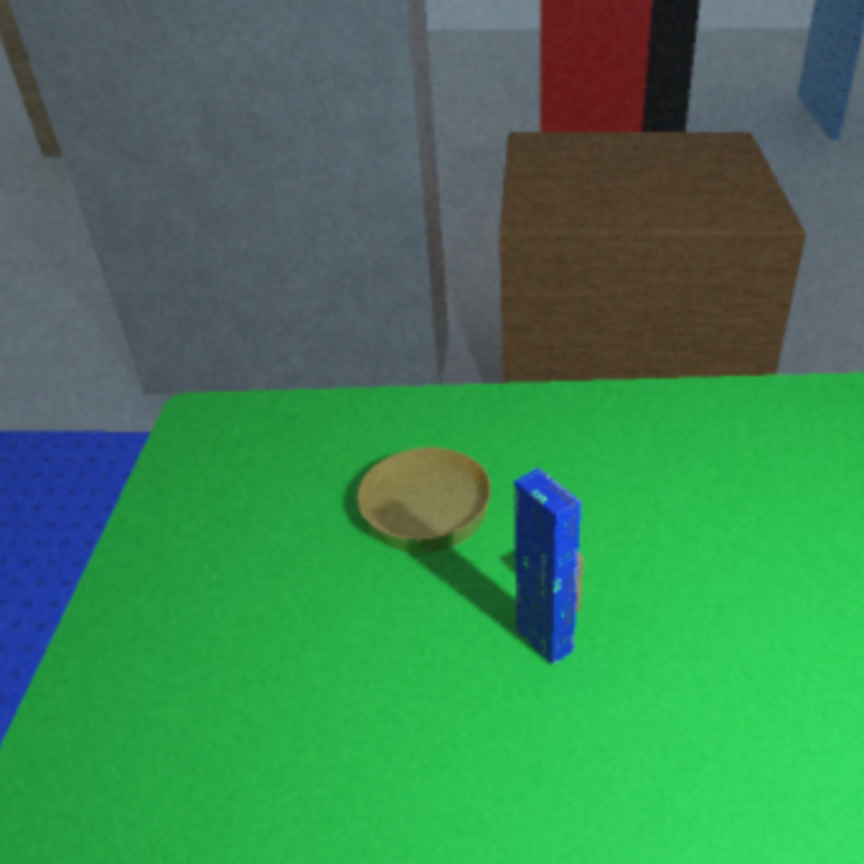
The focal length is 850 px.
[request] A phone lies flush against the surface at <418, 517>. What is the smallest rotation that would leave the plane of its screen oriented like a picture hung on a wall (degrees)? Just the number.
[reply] 90
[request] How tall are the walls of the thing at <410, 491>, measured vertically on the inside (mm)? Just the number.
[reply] 14
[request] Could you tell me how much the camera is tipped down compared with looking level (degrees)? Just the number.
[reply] 39
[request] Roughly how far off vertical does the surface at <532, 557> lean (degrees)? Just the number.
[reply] 0
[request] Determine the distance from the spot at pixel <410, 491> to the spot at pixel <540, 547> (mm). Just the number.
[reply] 197
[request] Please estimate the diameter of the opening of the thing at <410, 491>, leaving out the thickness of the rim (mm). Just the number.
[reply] 96
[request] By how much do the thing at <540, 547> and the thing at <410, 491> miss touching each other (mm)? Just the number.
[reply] 82
